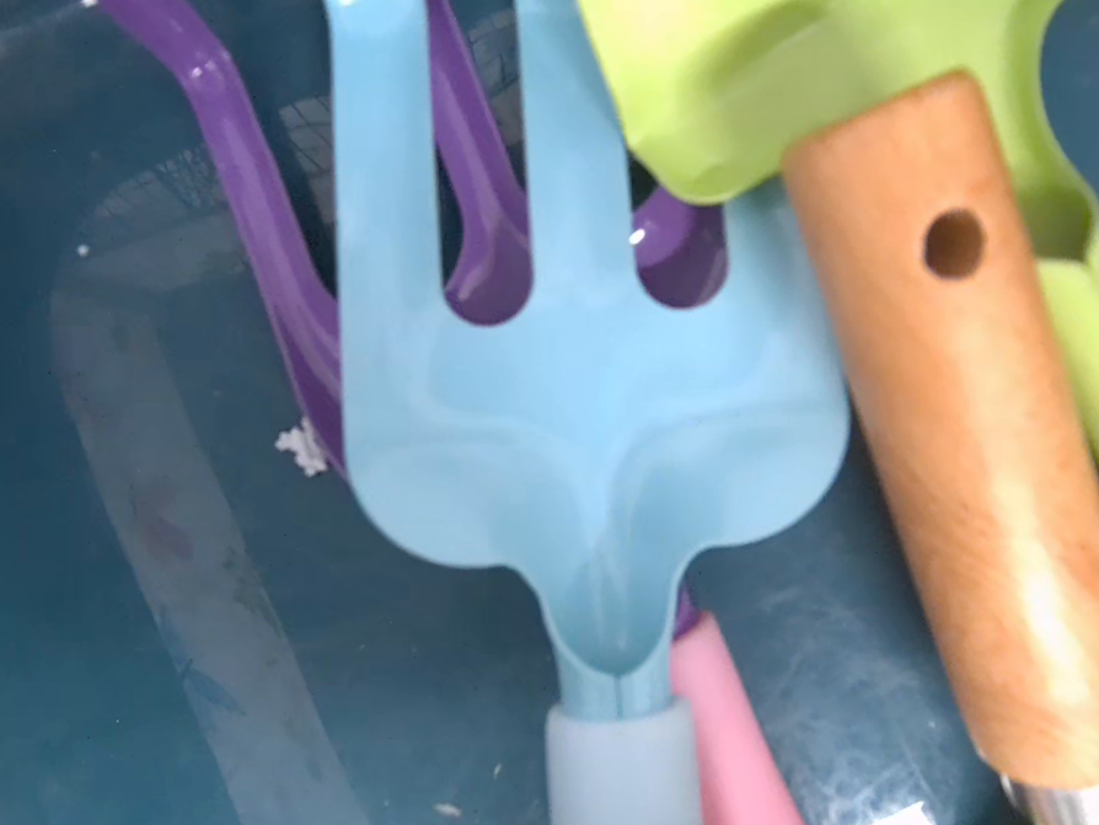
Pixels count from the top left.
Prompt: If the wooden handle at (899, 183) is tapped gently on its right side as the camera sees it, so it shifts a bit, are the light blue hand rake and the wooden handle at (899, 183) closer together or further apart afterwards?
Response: closer together

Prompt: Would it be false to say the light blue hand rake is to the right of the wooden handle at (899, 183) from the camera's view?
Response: yes

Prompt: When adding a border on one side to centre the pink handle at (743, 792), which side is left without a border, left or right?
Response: left

